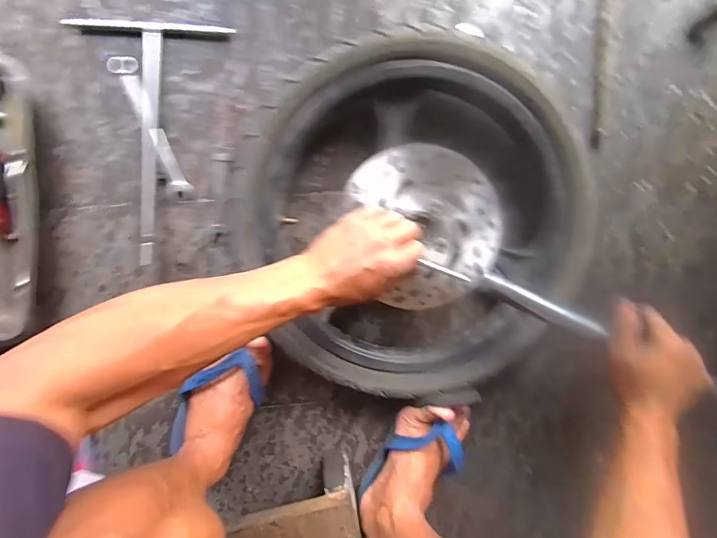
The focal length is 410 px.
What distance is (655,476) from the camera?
395mm

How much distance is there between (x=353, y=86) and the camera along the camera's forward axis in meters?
0.459

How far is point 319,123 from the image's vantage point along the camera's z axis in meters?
0.473

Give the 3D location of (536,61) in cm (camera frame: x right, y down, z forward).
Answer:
(23.4, -27.3, 54.8)

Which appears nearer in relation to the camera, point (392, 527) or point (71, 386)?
point (71, 386)

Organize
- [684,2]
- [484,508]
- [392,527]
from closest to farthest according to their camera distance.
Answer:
[392,527] → [684,2] → [484,508]

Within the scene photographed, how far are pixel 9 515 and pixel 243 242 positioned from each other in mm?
354

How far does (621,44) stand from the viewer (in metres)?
0.539

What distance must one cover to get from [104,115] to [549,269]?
59.9 cm

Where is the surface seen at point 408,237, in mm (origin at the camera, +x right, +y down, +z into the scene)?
(52, -33, 427)

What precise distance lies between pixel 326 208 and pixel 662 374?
17.05 inches

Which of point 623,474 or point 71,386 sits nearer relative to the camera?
point 71,386

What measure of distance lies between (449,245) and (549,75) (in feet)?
0.928

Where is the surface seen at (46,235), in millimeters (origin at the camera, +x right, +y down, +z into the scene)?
(-421, -46, 538)

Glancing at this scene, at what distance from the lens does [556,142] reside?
47.0 cm

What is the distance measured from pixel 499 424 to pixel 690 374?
9.82 inches

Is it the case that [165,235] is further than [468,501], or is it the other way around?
[468,501]

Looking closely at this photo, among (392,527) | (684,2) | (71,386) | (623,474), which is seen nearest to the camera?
(71,386)

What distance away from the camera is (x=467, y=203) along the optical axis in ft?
1.545

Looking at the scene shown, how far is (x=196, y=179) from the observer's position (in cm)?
53.9

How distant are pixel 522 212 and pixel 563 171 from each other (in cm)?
7.0

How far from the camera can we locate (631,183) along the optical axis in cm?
56.9

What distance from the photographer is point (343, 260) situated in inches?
15.82
